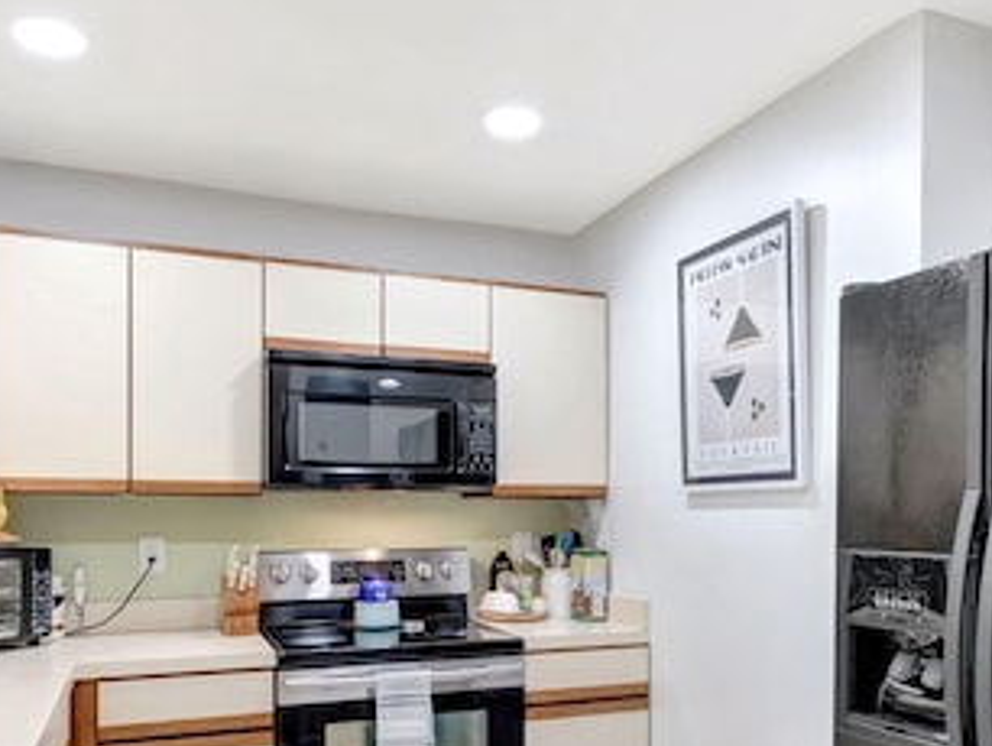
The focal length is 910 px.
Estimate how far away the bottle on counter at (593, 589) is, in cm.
330.7
